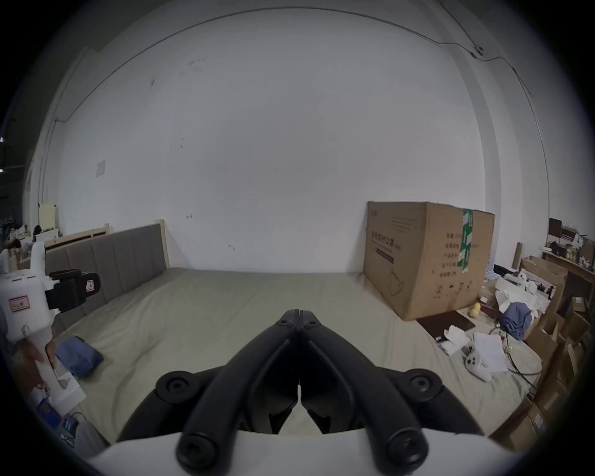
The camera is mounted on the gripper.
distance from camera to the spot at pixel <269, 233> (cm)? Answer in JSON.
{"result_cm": 115.5}
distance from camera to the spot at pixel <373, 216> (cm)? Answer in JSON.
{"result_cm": 102.9}
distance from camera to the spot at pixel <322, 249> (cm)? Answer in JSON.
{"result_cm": 117.4}
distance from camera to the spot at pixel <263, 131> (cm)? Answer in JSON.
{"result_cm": 102.2}
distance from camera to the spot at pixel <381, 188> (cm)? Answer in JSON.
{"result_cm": 108.7}
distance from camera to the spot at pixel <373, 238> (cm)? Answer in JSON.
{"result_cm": 103.2}
